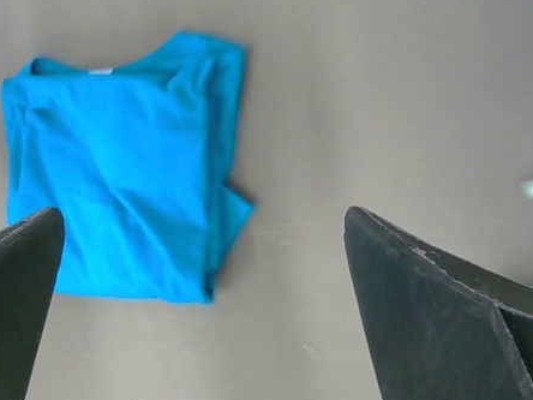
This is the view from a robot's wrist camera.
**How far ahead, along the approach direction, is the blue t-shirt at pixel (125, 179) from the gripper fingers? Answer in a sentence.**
In the gripper's forward direction, the gap from the tips to the blue t-shirt at pixel (125, 179) measures 14.8 centimetres.

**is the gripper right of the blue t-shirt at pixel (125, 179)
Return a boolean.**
True

